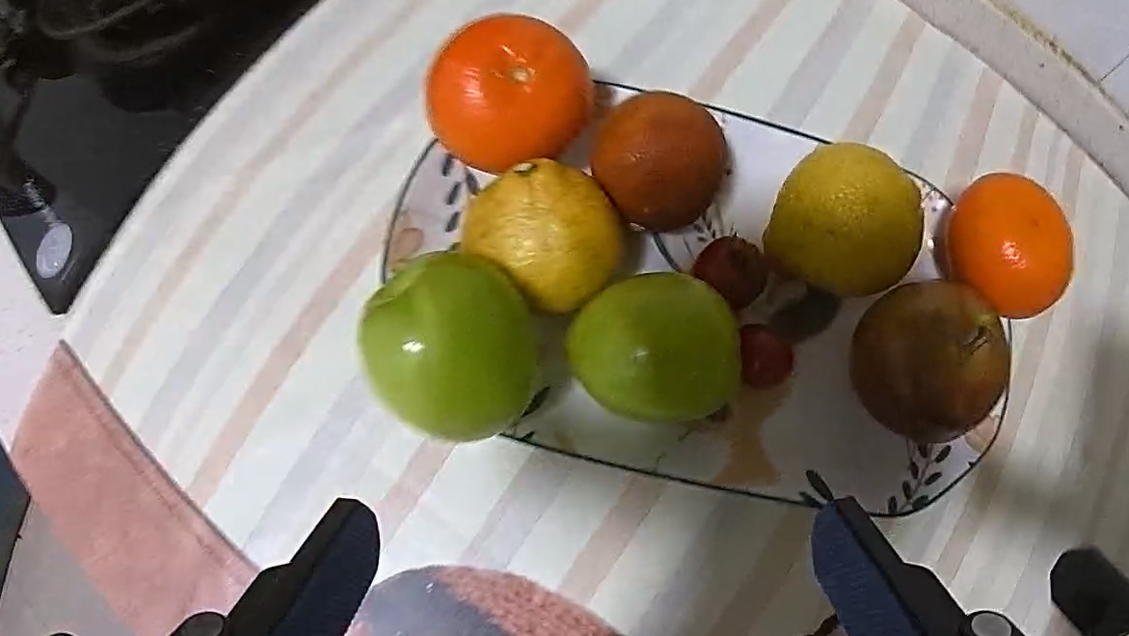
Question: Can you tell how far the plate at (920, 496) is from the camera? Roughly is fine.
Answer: 21 cm

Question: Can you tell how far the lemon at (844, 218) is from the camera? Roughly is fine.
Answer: 20 cm

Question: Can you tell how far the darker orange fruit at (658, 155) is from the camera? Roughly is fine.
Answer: 21 cm

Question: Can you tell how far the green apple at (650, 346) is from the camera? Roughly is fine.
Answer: 19 cm

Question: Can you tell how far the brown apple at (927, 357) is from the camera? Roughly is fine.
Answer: 19 cm

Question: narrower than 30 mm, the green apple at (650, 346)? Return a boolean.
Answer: false

